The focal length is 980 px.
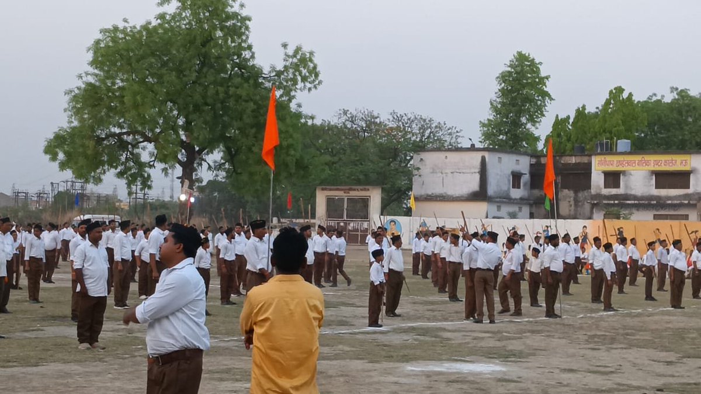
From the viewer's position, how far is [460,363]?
13.4m

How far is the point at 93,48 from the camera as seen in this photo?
150ft

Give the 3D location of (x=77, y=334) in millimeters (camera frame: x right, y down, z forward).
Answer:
(-3792, 1918, 13625)

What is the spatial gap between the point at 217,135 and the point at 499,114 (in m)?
36.1

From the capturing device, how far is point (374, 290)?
17.7 m

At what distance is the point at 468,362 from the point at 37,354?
586 cm

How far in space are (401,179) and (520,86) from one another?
47.9ft

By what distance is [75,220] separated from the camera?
5344 cm

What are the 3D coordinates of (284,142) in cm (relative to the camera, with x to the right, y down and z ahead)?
(-310, -259, 4612)

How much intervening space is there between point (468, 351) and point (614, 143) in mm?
65466

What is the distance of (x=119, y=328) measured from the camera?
16.5 m

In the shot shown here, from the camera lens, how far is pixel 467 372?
12.6 meters

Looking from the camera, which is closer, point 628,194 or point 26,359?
point 26,359

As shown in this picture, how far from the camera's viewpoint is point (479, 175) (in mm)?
63812

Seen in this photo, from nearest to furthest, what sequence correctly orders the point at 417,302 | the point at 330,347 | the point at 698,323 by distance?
1. the point at 330,347
2. the point at 698,323
3. the point at 417,302

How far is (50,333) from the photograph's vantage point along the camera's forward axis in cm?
1571

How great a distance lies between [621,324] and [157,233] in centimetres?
1001

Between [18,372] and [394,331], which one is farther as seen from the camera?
[394,331]

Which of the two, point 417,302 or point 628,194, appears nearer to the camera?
point 417,302

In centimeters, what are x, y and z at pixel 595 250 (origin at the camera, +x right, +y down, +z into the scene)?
(631, 138, 2522)

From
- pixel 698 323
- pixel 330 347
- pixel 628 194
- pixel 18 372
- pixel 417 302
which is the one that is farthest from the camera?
pixel 628 194

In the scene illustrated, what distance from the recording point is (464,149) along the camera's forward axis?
211ft

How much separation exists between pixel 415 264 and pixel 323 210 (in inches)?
949
